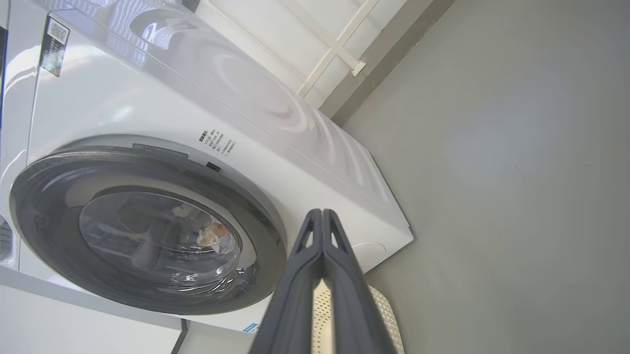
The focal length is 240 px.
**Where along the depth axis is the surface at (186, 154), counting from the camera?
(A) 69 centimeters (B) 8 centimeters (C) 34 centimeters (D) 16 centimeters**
C

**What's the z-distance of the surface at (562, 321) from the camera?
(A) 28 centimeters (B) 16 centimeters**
A

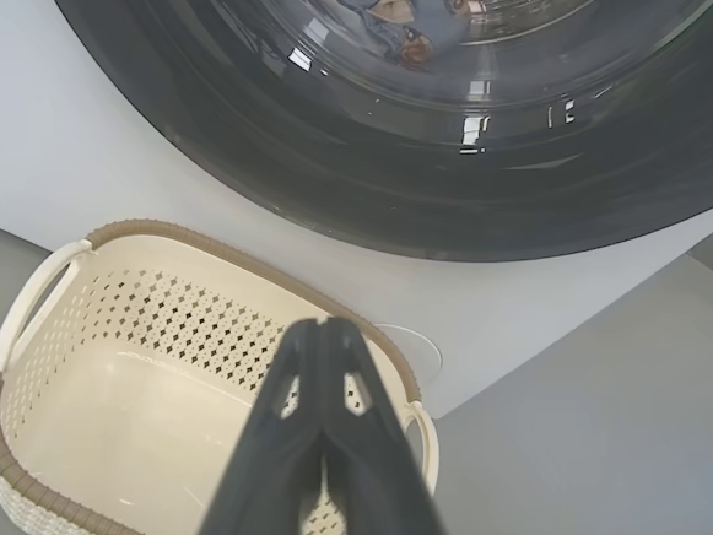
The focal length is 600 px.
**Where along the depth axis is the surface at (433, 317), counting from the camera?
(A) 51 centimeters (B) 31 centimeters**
A

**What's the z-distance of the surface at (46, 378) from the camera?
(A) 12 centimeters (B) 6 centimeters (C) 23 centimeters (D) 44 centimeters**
D

